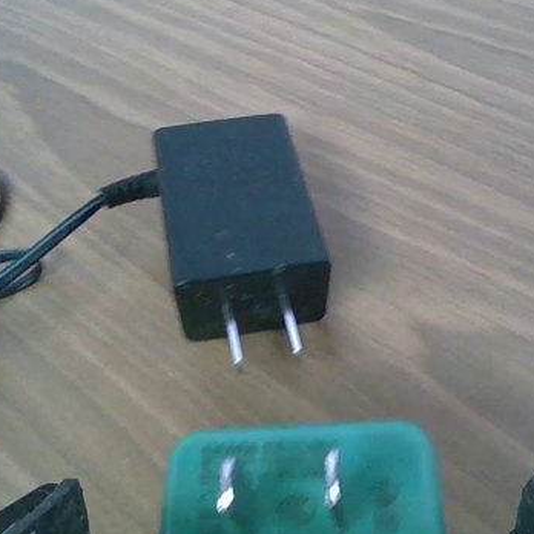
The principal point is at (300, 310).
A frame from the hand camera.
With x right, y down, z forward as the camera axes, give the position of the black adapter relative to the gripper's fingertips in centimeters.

-1.3, -5.0, 3.4

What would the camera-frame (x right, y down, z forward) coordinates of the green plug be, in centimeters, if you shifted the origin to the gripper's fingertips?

0.0, -0.4, -1.3

